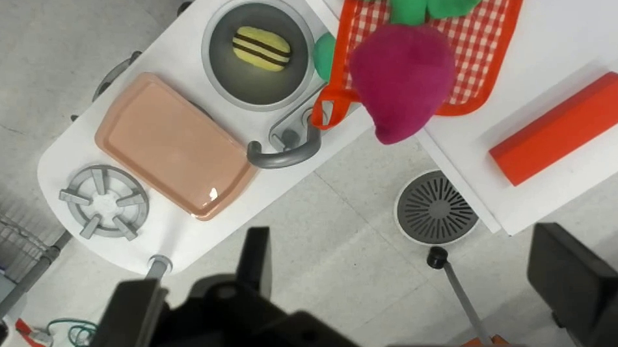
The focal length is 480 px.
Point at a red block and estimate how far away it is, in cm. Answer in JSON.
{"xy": [602, 104], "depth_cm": 30.5}
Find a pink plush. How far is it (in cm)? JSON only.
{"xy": [403, 64], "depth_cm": 26.4}
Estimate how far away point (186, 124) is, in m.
0.70
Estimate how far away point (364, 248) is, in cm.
135.2
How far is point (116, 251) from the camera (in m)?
0.83
